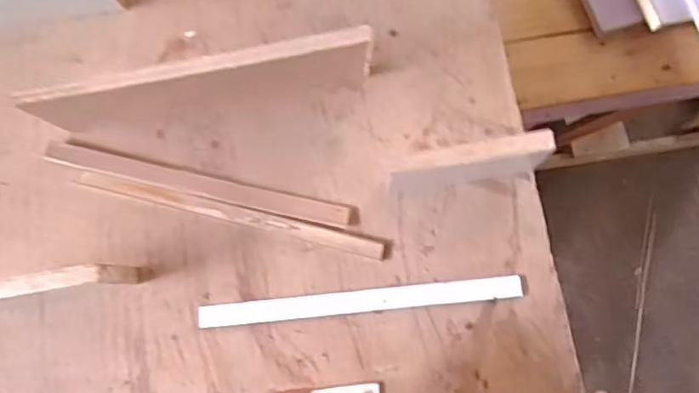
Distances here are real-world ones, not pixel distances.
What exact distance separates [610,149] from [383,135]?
771mm

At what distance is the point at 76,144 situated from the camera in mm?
594

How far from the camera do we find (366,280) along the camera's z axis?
1.867ft

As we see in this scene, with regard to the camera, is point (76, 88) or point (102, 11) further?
point (102, 11)

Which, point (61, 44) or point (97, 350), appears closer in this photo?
point (97, 350)

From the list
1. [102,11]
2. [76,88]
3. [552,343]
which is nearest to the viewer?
[76,88]

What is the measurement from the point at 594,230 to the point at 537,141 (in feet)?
2.630

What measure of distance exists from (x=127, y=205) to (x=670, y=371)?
109.4 centimetres

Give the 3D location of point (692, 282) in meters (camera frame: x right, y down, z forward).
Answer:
(0.721, 0.181, 1.229)

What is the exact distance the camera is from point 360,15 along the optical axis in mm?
613

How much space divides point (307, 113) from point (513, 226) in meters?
0.236

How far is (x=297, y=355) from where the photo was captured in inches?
22.04

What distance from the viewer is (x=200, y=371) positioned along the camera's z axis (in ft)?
1.834

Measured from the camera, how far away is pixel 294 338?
564 millimetres

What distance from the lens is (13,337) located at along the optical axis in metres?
0.564

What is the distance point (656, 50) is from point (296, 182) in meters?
0.510

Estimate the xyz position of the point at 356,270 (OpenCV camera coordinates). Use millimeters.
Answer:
(7, 72, 570)

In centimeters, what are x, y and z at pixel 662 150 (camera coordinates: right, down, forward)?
(65.6, -9.5, 122.3)

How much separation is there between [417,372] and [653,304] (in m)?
0.855

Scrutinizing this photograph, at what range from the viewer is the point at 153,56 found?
0.617 m

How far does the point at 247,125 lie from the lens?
23.54 inches

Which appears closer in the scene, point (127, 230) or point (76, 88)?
point (76, 88)

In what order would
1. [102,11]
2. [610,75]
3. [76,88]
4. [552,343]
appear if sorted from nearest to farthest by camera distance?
[76,88], [552,343], [102,11], [610,75]
